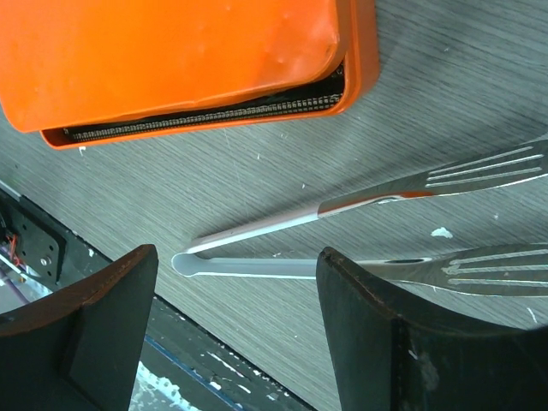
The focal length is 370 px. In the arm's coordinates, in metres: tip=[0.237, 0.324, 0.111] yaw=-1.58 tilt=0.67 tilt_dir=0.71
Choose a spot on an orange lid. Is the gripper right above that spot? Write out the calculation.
Orange lid: pixel (95, 60)
Going straight down, the gripper lands at: (310, 185)
Offset right in the picture: about -0.087 m
Offset up in the picture: about 0.073 m
Picture right, in the arm's axes = (cos(yaw), sin(yaw)) = (cos(-1.58), sin(-1.58)) = (-0.009, -1.000)
Picture up, in the arm's axes = (-sin(yaw), cos(yaw)) = (1.000, -0.009)
Move = offset right * picture right + offset up * picture up = -0.087 * (-0.009, -1.000) + 0.073 * (1.000, -0.009) = (0.074, 0.086) m
Target = tip + move = (0.237, 0.324) + (0.074, 0.086) = (0.311, 0.410) m
Distance to move = sqrt(0.074^2 + 0.086^2) = 0.113 m
Lined up (within 0.02 m)? 0.113 >= 0.02, so no
